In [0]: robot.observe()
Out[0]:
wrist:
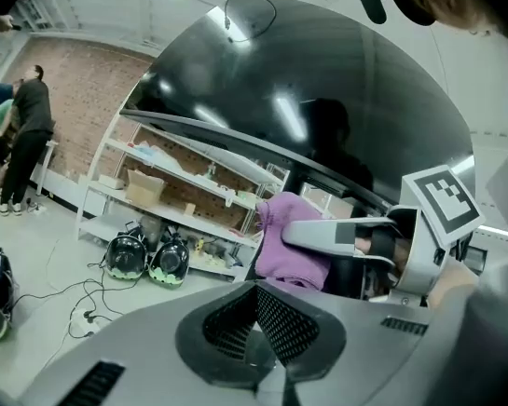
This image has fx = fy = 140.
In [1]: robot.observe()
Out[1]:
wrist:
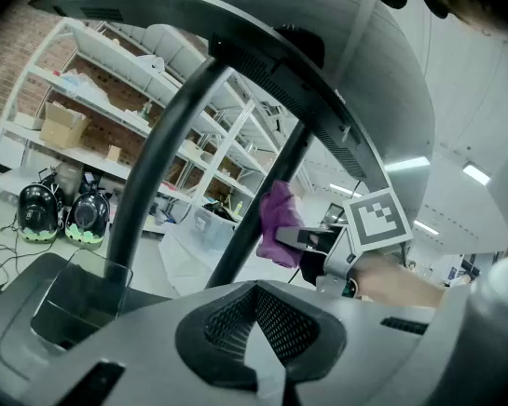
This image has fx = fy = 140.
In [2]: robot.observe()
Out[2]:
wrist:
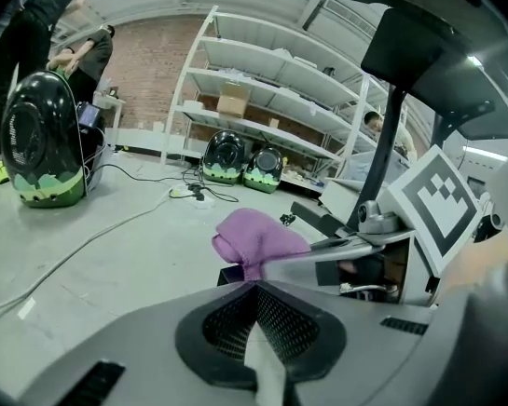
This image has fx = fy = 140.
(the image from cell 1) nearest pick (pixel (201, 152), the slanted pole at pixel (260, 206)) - The slanted pole at pixel (260, 206).
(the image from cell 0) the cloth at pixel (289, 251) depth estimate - 0.142 metres.
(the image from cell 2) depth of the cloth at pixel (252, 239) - 0.128 metres.
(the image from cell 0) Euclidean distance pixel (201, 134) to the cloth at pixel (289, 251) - 0.259 metres.
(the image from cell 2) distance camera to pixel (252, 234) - 0.131 metres.
